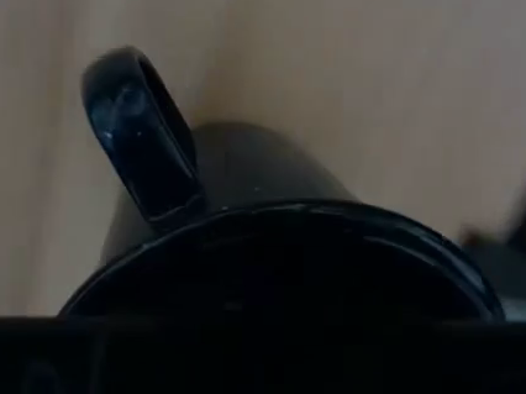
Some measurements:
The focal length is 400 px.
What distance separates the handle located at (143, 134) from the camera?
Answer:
7.2cm.
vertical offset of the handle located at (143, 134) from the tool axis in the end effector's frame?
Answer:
3.8cm up.
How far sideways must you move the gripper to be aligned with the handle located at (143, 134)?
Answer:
2.2cm left.
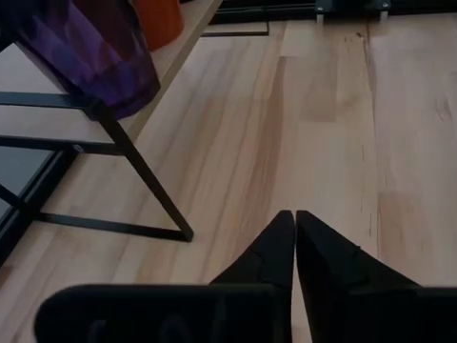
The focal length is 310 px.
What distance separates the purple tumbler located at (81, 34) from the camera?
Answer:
17.5cm.
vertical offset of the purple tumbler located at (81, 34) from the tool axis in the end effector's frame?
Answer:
7.1cm up.
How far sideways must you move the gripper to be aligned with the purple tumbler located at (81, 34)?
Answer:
11.9cm left.
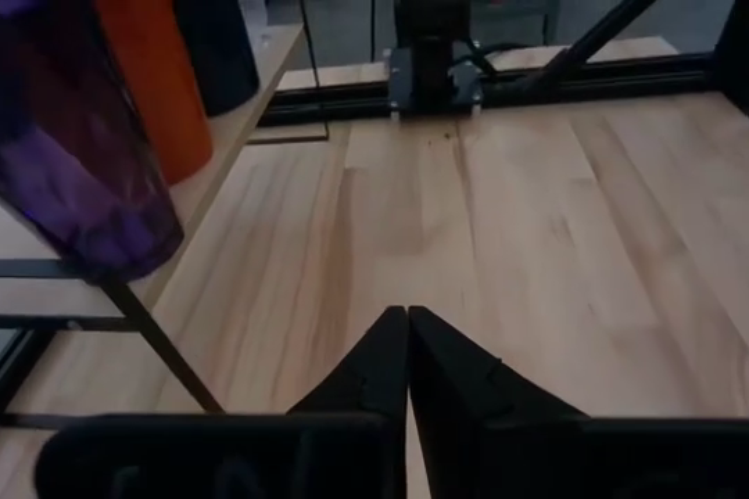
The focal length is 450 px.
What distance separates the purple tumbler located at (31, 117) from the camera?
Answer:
17.9cm.
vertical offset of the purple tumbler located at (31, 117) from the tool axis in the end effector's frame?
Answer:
4.6cm up.
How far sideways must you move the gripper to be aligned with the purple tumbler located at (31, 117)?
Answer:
14.8cm left.
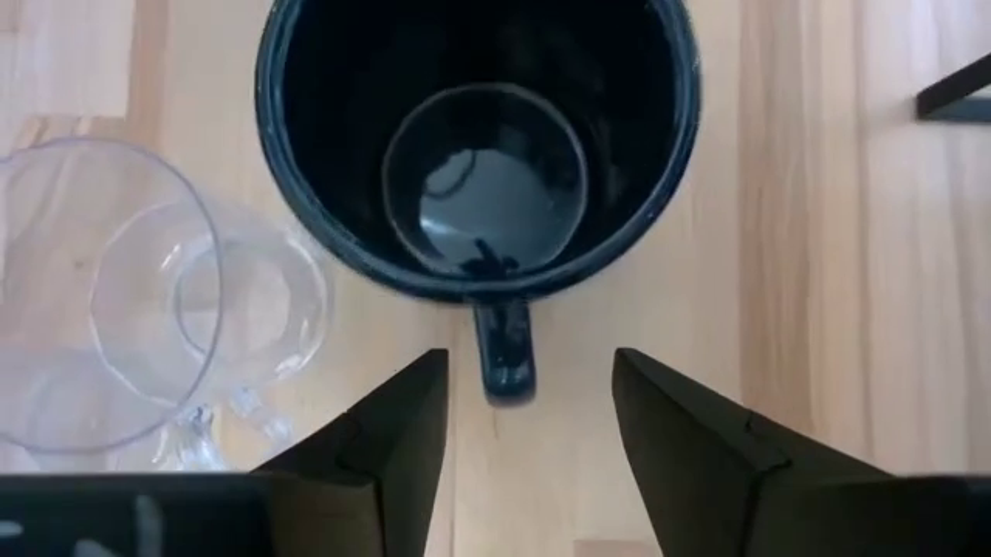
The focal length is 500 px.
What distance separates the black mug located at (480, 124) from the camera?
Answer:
16.7cm.
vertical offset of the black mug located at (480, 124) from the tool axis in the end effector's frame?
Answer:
4.6cm up.
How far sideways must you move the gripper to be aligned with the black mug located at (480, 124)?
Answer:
1.4cm left.
